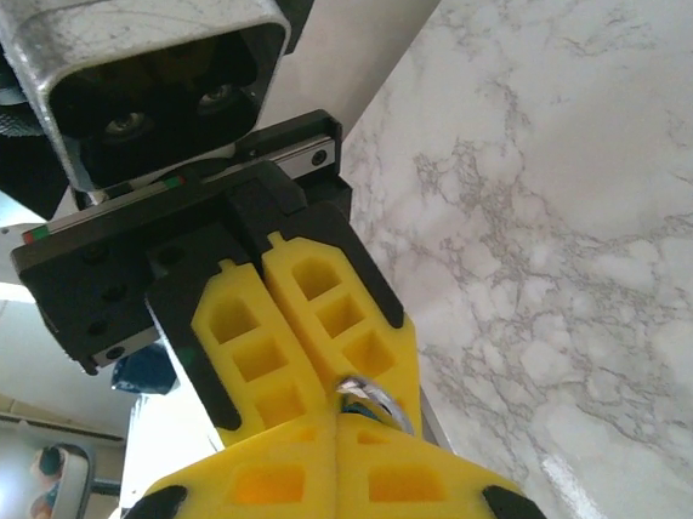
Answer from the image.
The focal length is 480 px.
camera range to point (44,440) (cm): 170.1
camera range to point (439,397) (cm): 33.6
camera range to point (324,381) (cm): 11.4
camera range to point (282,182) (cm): 12.8
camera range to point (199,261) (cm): 11.4
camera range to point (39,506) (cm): 162.9
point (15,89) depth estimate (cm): 14.5
